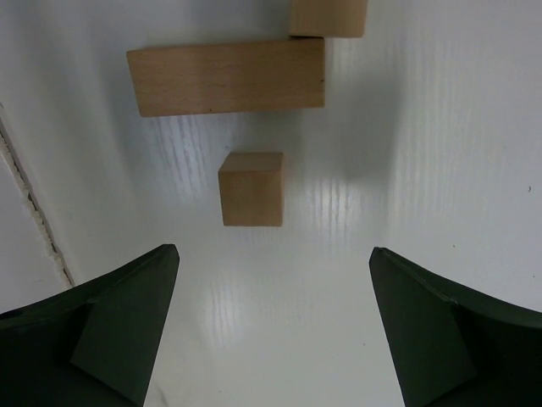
Question: how far left or right do the fingers have to go to be in line with the small tan block at (251,187)
Give it in cm. Leave out the unit. Use signs: + is right.
Answer: -0.9

Question: How far is the tan bar at (229,76) from the end of the gripper fingers (cm)? Leave out the unit.
Answer: 8.3

Question: How far must the jaws travel forward to reach the level of the small tan block at (251,187) (cm)? Leave out the unit.
Answer: 2.9

